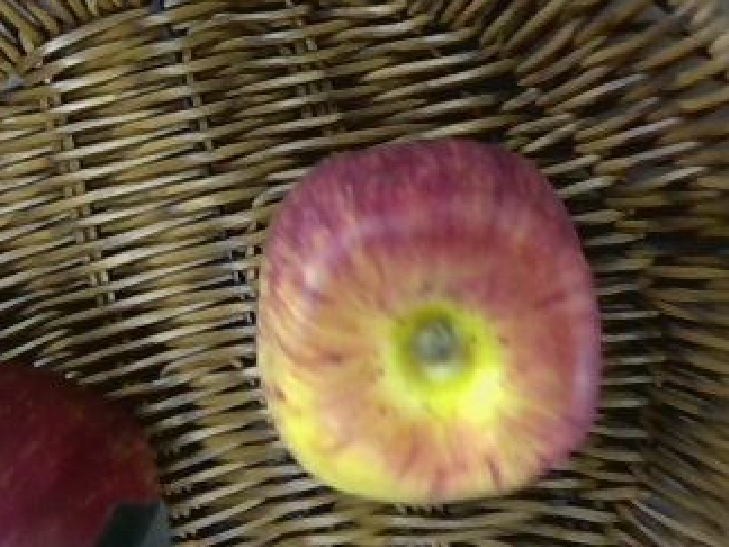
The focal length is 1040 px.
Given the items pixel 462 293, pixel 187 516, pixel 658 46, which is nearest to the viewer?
pixel 462 293

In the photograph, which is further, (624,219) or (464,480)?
(624,219)

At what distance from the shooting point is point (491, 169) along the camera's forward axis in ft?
0.571

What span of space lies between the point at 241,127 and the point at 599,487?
4.47 inches

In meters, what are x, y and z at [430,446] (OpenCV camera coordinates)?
(0.011, 0.029, 0.175)

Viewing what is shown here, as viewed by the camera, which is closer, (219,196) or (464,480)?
(464,480)

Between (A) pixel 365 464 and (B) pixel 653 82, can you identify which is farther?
(B) pixel 653 82

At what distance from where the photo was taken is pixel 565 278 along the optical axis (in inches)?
6.75

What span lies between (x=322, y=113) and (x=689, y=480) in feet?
0.369

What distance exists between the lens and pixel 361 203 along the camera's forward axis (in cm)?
17.0

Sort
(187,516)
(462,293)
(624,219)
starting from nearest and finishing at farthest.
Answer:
(462,293) → (624,219) → (187,516)

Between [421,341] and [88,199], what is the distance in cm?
9.0

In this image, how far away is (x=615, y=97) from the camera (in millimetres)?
209

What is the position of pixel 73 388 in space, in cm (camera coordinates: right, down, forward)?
(-5.9, 2.3, 21.4)

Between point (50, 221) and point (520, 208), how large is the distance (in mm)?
109

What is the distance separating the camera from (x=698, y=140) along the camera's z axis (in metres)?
0.205

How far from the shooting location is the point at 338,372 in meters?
0.173

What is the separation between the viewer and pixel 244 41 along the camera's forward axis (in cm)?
21.4

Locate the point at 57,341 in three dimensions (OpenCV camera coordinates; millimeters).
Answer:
(-68, 15, 233)

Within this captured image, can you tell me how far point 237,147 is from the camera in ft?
0.725

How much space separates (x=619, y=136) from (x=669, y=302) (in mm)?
38

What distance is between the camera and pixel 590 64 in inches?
8.19

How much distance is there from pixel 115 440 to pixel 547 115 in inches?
4.34
